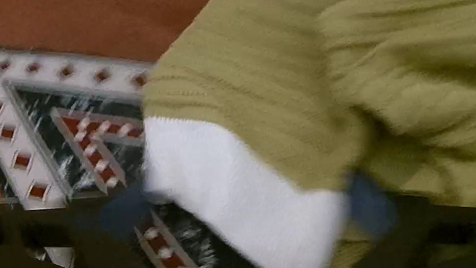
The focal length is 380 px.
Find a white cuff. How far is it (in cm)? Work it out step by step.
Location: (238, 198)
Edges: (214, 232), (255, 157)
Apparent size = √((255 - 214)² + (232 - 157)²) = 85 px
Real size ≈ 3.1 cm
Depth = focal length × real size / apparent size = 380 × 3.1 / 85 = 13.9 cm
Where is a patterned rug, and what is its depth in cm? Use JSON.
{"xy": [31, 118], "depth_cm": 16.4}
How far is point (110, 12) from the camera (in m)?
0.211
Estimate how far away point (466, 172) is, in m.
0.121
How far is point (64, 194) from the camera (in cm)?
14.3
